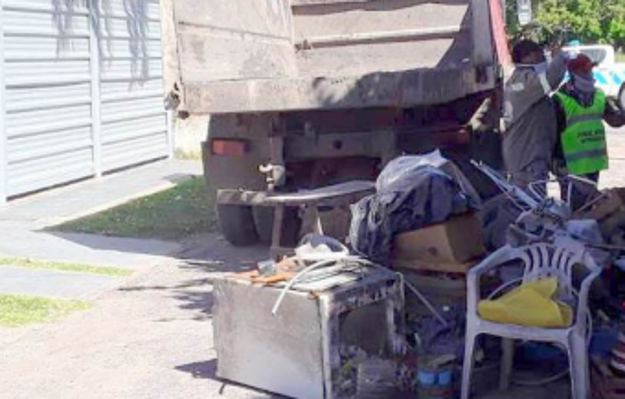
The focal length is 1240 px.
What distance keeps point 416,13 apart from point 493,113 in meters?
2.11

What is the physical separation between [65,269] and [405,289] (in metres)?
3.98

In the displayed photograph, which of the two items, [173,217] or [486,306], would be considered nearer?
[486,306]

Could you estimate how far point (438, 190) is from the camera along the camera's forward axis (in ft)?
23.6

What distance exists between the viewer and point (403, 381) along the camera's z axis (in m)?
6.29

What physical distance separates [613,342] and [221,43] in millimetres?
4871

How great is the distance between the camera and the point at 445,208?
712 cm

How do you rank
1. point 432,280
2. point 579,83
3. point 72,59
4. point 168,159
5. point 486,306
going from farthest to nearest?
point 168,159
point 72,59
point 579,83
point 432,280
point 486,306

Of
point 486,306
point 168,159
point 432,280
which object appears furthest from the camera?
point 168,159

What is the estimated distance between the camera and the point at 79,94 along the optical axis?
50.2ft

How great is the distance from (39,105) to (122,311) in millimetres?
6069

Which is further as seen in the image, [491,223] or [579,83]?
[579,83]

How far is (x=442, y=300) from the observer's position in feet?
23.2

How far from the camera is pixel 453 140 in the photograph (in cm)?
984

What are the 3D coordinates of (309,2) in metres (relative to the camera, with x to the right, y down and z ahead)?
(-0.03, -1.87, 11.80)

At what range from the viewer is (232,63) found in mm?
10151

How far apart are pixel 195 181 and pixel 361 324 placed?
960 centimetres

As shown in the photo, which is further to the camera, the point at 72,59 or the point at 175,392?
the point at 72,59

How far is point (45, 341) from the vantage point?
7.87 m

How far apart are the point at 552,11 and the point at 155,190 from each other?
24865mm

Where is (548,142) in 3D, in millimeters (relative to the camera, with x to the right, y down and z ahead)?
(1721, -415, 8997)

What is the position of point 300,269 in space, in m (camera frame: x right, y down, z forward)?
(-0.06, 0.38, 6.66)

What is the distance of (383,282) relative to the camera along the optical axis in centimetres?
654
